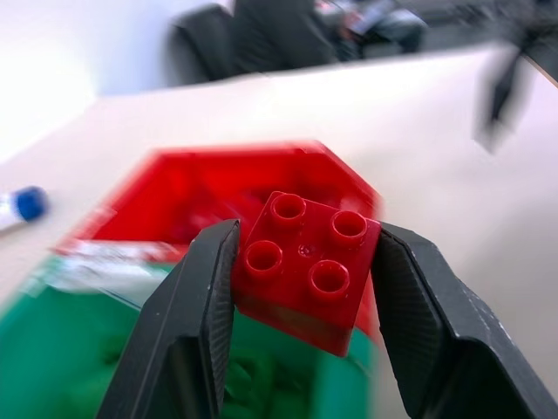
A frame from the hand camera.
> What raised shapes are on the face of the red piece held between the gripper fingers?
Four round, hollow studs
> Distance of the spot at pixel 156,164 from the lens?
From where the picture was taken, the spot at pixel 156,164 is about 28.8 centimeters away.
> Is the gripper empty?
No, it's holding something.
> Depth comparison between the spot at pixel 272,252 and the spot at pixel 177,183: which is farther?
Comparing how far the spot at pixel 272,252 and the spot at pixel 177,183 are from the camera, the farther is the spot at pixel 177,183.
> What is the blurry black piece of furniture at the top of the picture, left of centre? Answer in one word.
Chair
